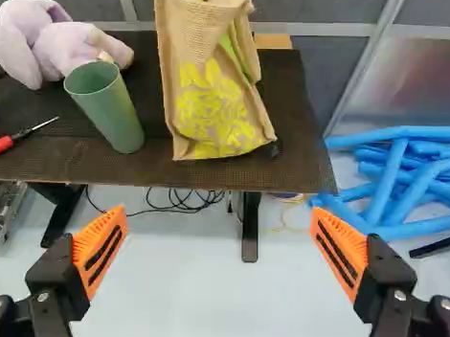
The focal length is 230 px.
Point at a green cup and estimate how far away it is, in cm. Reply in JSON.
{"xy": [104, 108], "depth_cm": 38.0}
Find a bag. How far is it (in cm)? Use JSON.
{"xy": [216, 93], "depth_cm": 30.2}
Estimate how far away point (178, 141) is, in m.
0.441
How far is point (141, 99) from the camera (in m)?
0.582
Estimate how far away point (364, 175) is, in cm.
117.1
